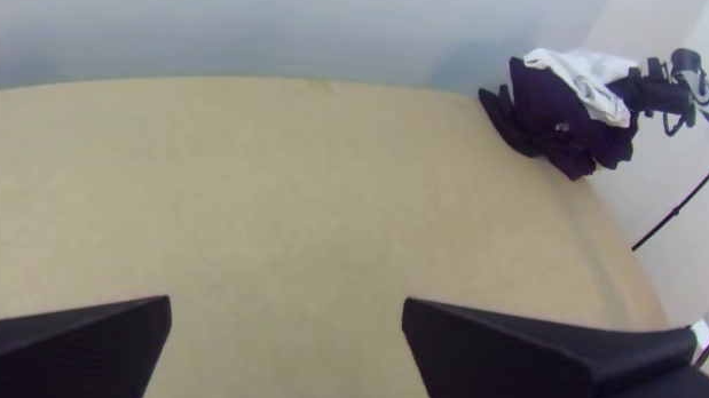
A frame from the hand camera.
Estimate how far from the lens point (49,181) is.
0.319 metres
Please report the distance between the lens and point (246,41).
0.633 metres
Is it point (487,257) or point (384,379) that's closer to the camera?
point (384,379)
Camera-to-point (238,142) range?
0.459 metres
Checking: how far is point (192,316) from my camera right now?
0.305 metres
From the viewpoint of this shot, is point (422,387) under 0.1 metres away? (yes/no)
no
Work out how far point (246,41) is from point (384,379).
0.572 metres
